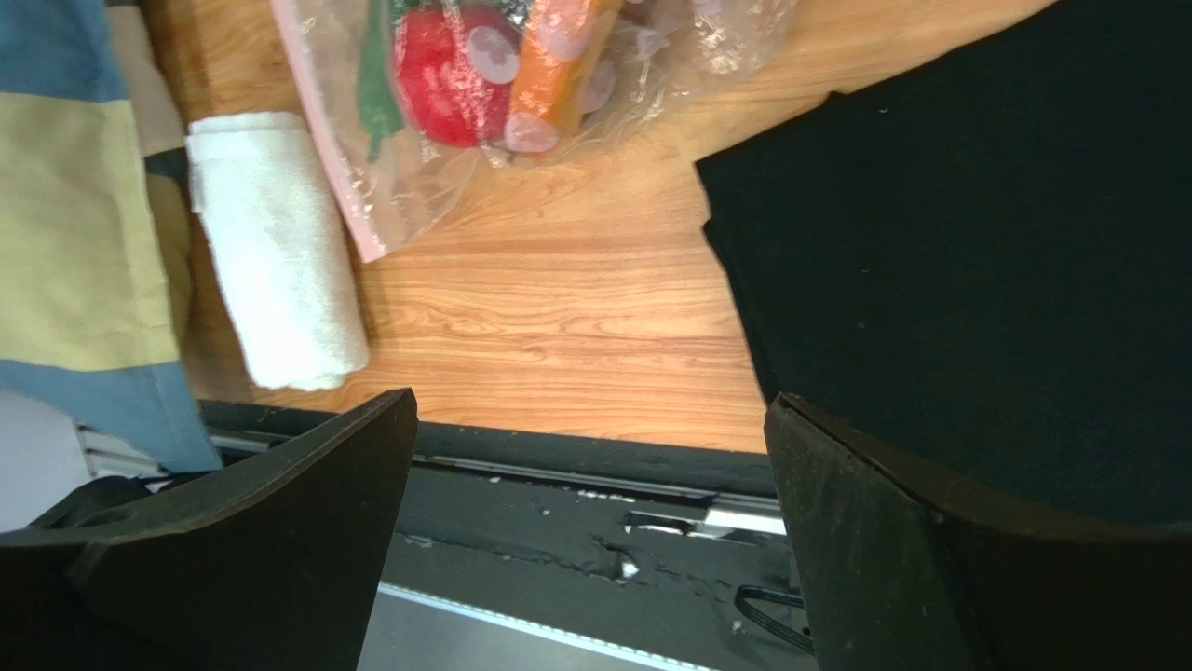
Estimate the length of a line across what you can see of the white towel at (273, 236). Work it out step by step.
Physical size: about 18.8 cm
Edges: (234, 115), (324, 388)
Size in the image = sqrt((324 - 234)^2 + (388 - 115)^2) = 287 px
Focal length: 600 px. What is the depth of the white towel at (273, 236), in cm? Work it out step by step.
Distance from the camera = focal length * physical size / size in the image = 600 * 18.8 / 287 = 39.3 cm
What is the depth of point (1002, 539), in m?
0.062
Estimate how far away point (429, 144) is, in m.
0.348
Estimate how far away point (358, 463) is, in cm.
11.5
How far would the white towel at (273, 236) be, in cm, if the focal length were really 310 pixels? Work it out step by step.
Distance from the camera = focal length * physical size / size in the image = 310 * 18.8 / 287 = 20.3 cm
